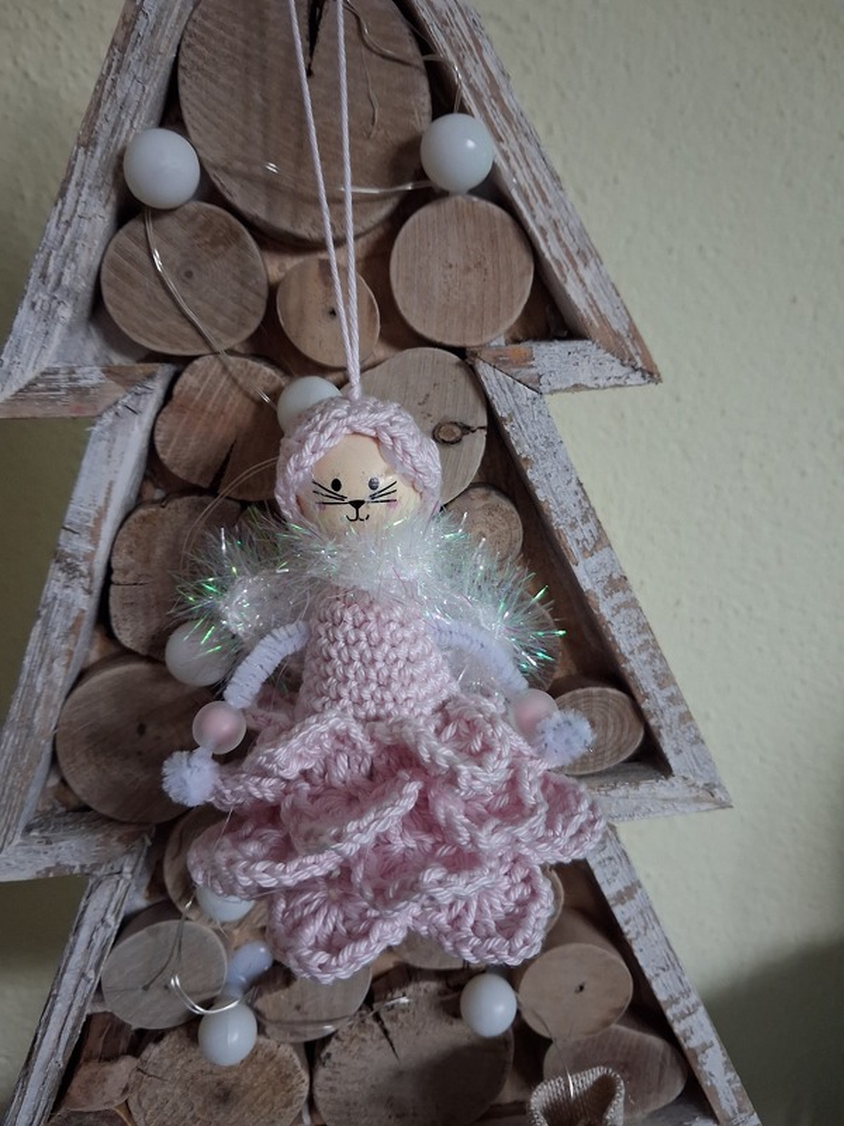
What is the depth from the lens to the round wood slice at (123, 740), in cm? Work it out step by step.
Edges: (148, 660), (107, 818)
Physical size across the view ≈ 4.7 cm
Apparent size = √((148 − 107)² + (818 − 660)²) = 163 px
Focal length ≈ 880 px
Distance from the camera = focal length × physical size / apparent size = 880 × 4.7 / 163 = 25.4 cm
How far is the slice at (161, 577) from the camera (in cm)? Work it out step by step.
Edges: (205, 496), (122, 646)
Physical size across the view ≈ 4.9 cm
Apparent size = √((205 − 122)² + (646 − 496)²) = 171 px
Distance from the camera = focal length × physical size / apparent size = 880 × 4.9 / 171 = 25.2 cm
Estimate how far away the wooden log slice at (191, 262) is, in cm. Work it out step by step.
Edges: (99, 279), (267, 279)
Physical size across the view ≈ 4.5 cm
Apparent size = 267 − 99 = 168 px
Distance from the camera = focal length × physical size / apparent size = 880 × 4.5 / 168 = 23.6 cm
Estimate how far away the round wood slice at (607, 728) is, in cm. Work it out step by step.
Edges: (592, 683), (592, 775)
Physical size across the view ≈ 2.9 cm
Apparent size = 775 − 683 = 92 px
Distance from the camera = focal length × physical size / apparent size = 880 × 2.9 / 92 = 27.7 cm
